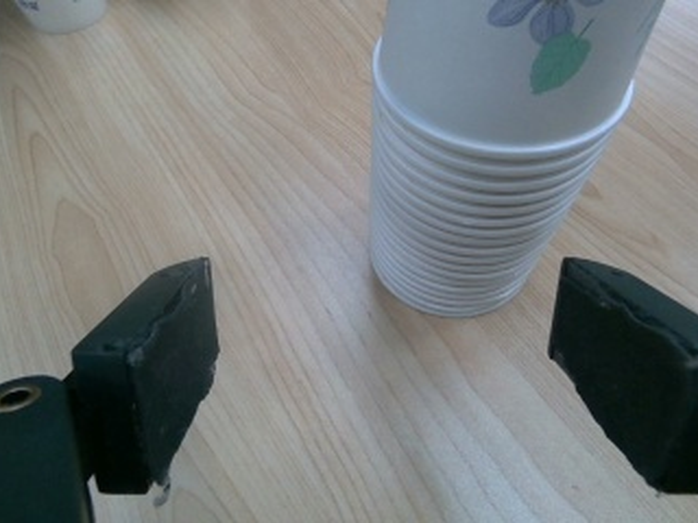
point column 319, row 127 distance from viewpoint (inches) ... 10.3
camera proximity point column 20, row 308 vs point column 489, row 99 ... point column 489, row 99
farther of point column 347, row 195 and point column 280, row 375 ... point column 347, row 195
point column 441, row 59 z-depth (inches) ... 4.3
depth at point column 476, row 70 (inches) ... 4.2
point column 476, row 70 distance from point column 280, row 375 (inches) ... 5.2
